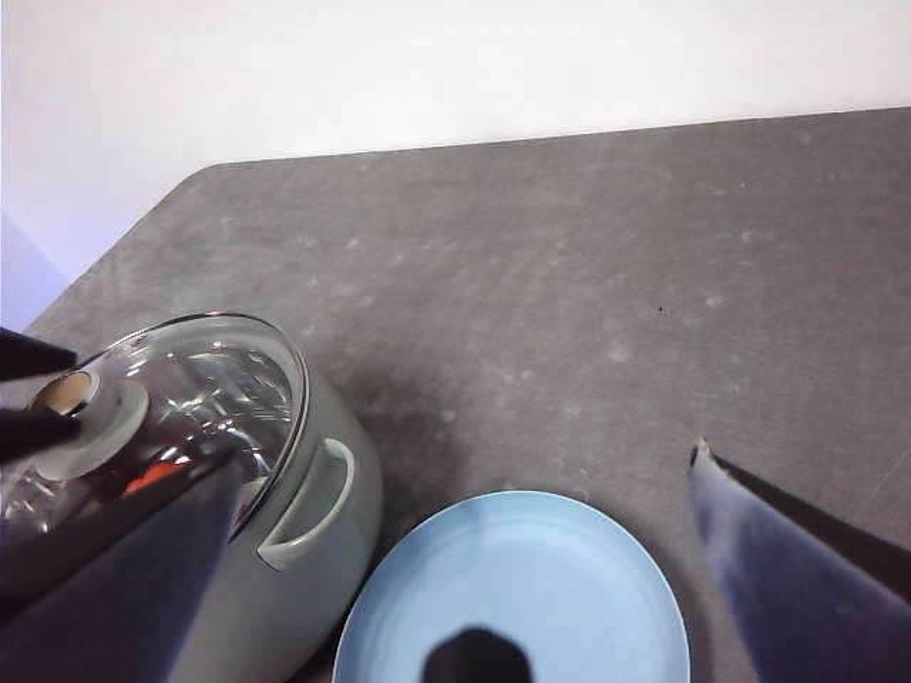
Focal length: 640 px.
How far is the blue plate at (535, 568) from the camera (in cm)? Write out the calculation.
True span ~ 18.5 cm
Edge pixels: (365, 586), (668, 586)
Apparent span = 668 - 365 = 303 px
Distance from the camera = focal length * true span / apparent span = 640 * 18.5 / 303 = 39.1 cm
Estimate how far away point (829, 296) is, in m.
0.486
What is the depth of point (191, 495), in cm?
10.5
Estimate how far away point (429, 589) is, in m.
0.418
